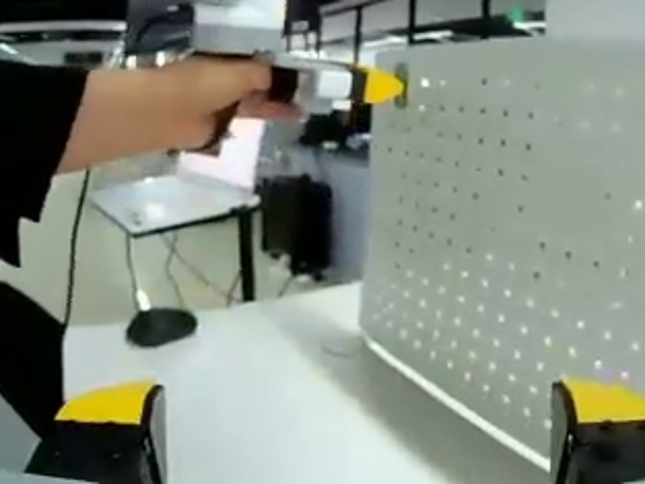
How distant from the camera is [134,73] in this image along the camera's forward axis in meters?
0.267

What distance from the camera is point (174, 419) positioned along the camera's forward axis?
0.403 metres

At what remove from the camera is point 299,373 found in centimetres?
50.0

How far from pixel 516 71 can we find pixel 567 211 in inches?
4.84

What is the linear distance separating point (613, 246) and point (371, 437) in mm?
278

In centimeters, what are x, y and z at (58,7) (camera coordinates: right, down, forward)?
(-348.1, -283.2, 423.5)

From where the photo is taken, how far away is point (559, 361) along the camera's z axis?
0.315 m

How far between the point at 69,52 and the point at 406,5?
4245 millimetres

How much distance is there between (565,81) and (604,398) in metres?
0.273

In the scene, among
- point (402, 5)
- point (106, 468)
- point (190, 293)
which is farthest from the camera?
point (402, 5)

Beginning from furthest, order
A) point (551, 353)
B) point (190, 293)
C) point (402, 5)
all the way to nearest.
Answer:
1. point (402, 5)
2. point (190, 293)
3. point (551, 353)

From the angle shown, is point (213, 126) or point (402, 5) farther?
point (402, 5)

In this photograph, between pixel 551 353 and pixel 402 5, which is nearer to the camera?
pixel 551 353

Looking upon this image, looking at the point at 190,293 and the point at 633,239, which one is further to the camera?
the point at 190,293

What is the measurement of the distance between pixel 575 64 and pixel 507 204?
5.17 inches

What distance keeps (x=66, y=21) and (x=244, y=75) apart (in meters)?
5.819

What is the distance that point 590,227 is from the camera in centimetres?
27.8

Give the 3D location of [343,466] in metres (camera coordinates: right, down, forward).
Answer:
(0.015, 0.205, 0.359)

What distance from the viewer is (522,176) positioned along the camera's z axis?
32.7 cm

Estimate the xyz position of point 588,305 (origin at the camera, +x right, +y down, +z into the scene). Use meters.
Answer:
(0.201, 0.055, 0.288)

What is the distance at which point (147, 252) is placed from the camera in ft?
10.043

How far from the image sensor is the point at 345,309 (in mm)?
659

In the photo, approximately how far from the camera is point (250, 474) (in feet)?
1.124
